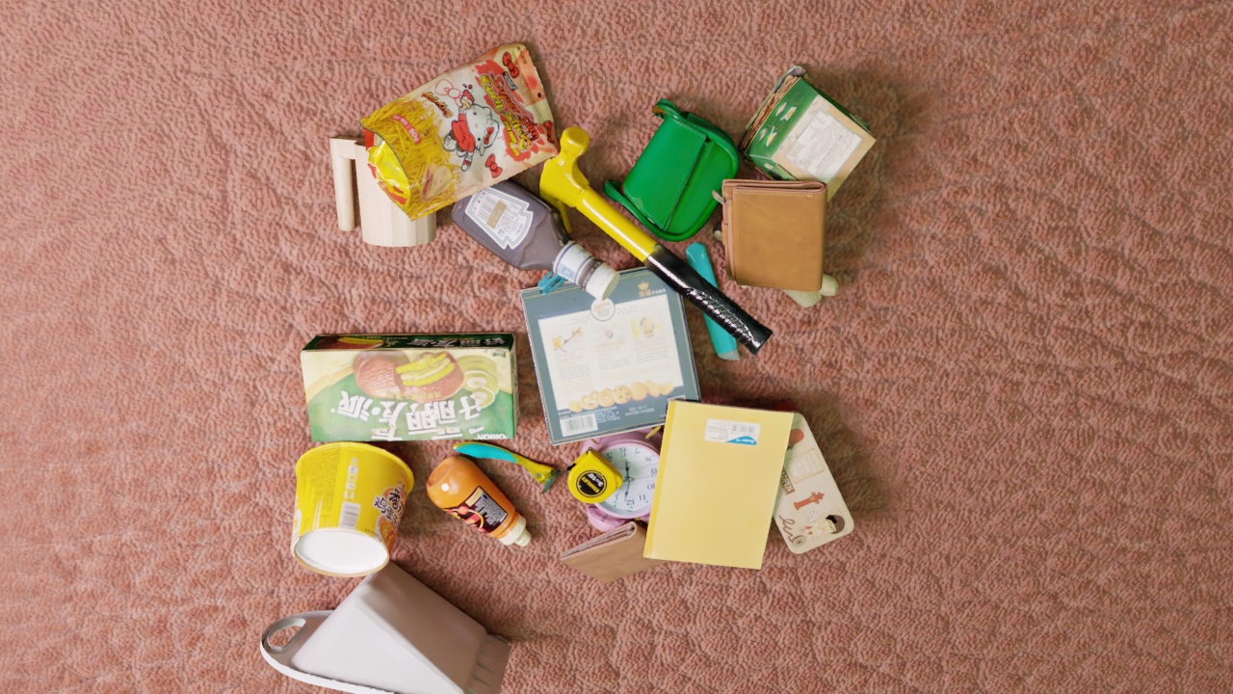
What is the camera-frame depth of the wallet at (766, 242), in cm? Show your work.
Edges: (773, 181), (773, 288)
True size parallel to the image plane: about 11.3 cm
Size in the image = 288 - 181 = 107 px
Focal length: about 880 px
Depth = focal length * true size / size in the image = 880 * 11.3 / 107 = 92.9 cm
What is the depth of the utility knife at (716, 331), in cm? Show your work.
Edges: (693, 243), (730, 360)
True size parallel to the image plane: about 14.3 cm
Size in the image = sqrt((730 - 693)^2 + (360 - 243)^2) = 123 px
Depth = focal length * true size / size in the image = 880 * 14.3 / 123 = 102.3 cm
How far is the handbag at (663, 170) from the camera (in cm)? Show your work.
Edges: (711, 123), (645, 227)
True size parallel to the image plane: about 13.4 cm
Size in the image = sqrt((711 - 645)^2 + (227 - 123)^2) = 123 px
Depth = focal length * true size / size in the image = 880 * 13.4 / 123 = 95.9 cm
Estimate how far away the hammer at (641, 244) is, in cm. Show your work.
Edges: (559, 141), (756, 354)
True size parallel to the image plane: about 30.7 cm
Size in the image = sqrt((756 - 559)^2 + (354 - 141)^2) = 290 px
Depth = focal length * true size / size in the image = 880 * 30.7 / 290 = 93.2 cm
